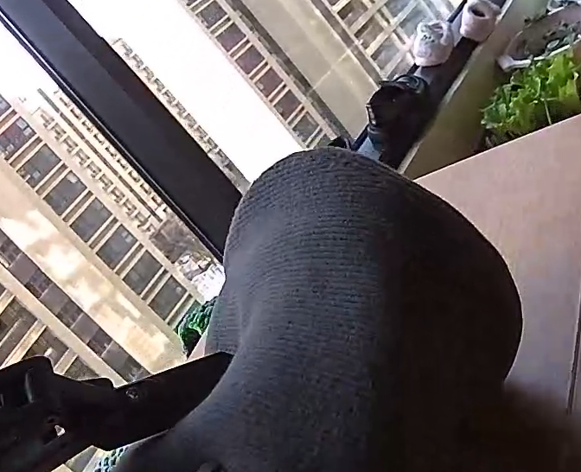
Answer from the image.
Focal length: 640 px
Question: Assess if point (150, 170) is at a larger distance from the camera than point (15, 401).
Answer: Yes.

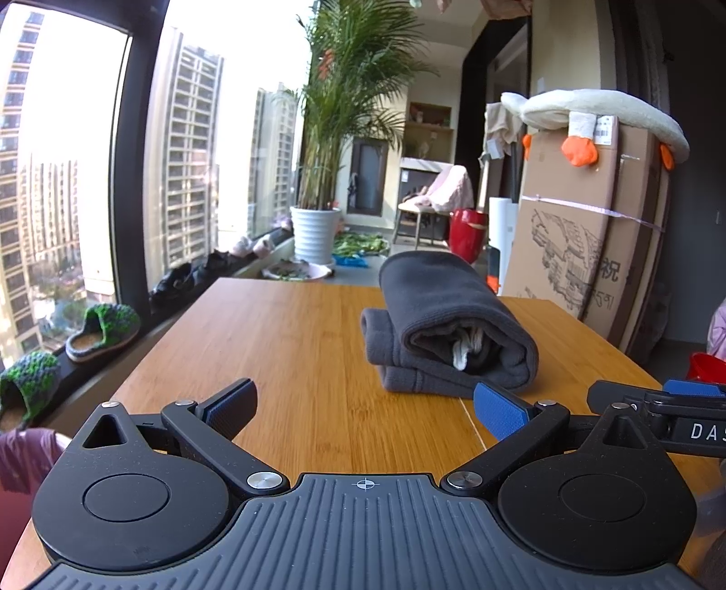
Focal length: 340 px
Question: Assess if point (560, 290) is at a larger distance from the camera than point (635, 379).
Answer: Yes.

